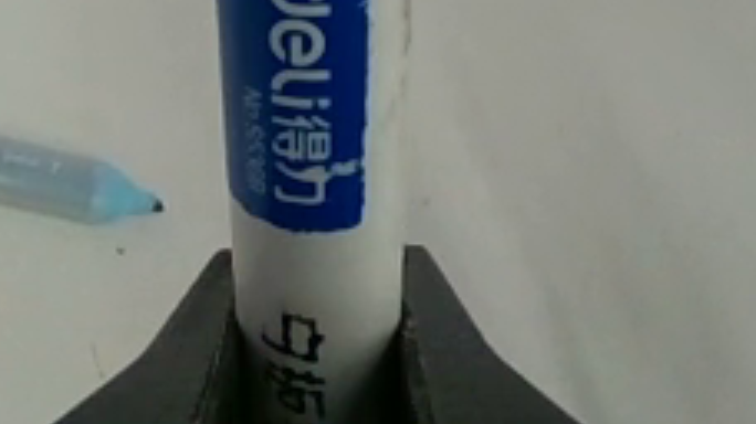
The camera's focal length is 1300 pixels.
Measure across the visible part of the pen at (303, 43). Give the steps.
Real size ≈ 1.4 cm
Endpoints: (220, 43), (406, 43)
Size in pixels = 406 - 220 = 186 px
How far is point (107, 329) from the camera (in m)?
0.440
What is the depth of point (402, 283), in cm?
12.3
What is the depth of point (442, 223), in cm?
57.3
